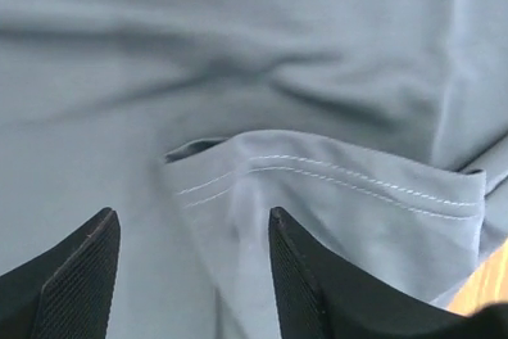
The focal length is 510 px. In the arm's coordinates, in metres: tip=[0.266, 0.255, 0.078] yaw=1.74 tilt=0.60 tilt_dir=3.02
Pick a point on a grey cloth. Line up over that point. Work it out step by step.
Grey cloth: pixel (377, 19)
Where the gripper would land: (166, 154)
Error right in the picture ≈ 0.089 m
Error up in the picture ≈ 0.053 m
Picture right, in the arm's axes = (cos(yaw), sin(yaw)) = (cos(1.74), sin(1.74)) = (-0.168, 0.986)
Picture up, in the arm's axes = (-sin(yaw), cos(yaw)) = (-0.986, -0.168)
Move = error right · picture right + error up · picture up = 0.089 · (-0.168, 0.986) + 0.053 · (-0.986, -0.168) = (-0.067, 0.079) m
Target = tip + move = (0.266, 0.255) + (-0.067, 0.079) = (0.199, 0.334) m
Length of the move = √((-0.067)² + 0.079²) = 0.104 m
Lined up before the move (within 0.02 m)? 0.104 ≥ 0.02, so no
